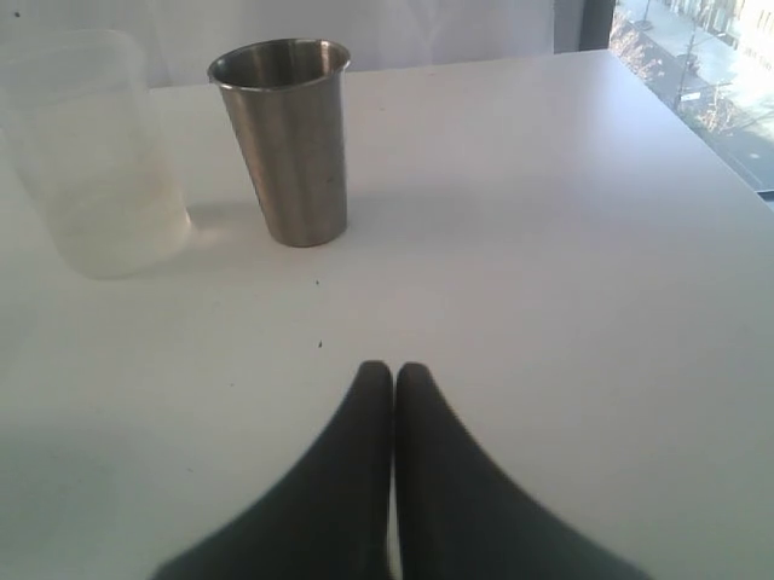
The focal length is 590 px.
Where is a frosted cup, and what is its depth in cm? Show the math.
Location: (96, 151)
Edge pixels: (55, 35), (124, 274)
Apparent size = √((124 - 55)² + (274 - 35)²) = 249 px
Actual size ≈ 15.8 cm
Distance from the camera = focal length · actual size / apparent size = 590 · 15.8 / 249 = 37.4 cm
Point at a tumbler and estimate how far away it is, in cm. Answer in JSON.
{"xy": [284, 139], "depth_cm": 36.7}
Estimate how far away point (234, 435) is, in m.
0.30
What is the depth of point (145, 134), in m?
0.40
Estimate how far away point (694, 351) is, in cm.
31.9
